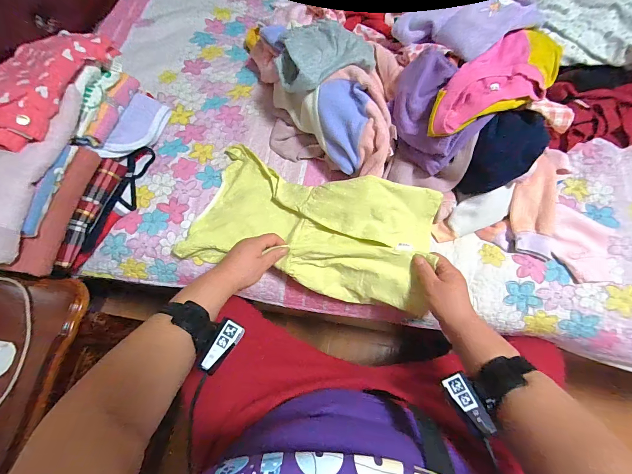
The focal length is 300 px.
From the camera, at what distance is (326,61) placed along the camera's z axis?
0.547 m

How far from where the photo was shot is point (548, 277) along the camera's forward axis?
0.524 meters

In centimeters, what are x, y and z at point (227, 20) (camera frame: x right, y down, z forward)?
(-23.6, -57.6, 80.7)

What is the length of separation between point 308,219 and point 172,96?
1.523ft

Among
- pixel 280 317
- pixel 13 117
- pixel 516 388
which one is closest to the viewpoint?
pixel 516 388

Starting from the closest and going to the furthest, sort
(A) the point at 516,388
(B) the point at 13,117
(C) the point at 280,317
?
(A) the point at 516,388, (B) the point at 13,117, (C) the point at 280,317

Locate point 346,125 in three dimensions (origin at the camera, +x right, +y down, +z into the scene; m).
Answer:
(0.054, -0.196, 0.535)

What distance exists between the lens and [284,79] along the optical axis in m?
0.575

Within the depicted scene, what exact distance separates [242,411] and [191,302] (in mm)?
174

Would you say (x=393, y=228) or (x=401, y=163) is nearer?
(x=393, y=228)

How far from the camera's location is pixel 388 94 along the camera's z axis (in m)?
0.587

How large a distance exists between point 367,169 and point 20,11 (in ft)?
2.851

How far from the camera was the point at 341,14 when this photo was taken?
687mm

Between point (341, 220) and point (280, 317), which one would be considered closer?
point (341, 220)

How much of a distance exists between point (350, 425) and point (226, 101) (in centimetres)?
68.4

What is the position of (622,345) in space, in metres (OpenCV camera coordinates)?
(0.514, 0.182, 0.509)

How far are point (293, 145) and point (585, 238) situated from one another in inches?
22.14

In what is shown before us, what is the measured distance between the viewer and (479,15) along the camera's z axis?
1.587 feet

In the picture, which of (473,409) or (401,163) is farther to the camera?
(401,163)

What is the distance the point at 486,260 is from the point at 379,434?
1.186ft

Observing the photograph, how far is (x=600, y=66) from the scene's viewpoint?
60.0 centimetres

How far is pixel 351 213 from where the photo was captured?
1.739ft

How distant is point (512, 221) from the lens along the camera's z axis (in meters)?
0.530
